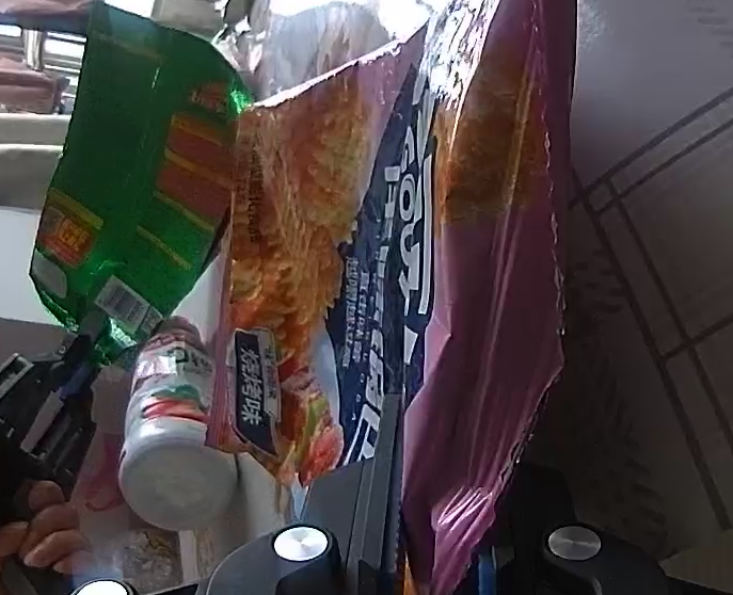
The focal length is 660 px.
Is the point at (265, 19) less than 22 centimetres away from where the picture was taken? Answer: no
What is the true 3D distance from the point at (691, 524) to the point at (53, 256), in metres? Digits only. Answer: 0.423
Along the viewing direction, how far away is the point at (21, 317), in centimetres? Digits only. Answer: 122.2
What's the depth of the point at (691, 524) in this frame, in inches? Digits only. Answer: 3.3
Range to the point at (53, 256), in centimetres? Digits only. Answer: 41.2
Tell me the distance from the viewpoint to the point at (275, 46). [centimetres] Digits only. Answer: 40.2
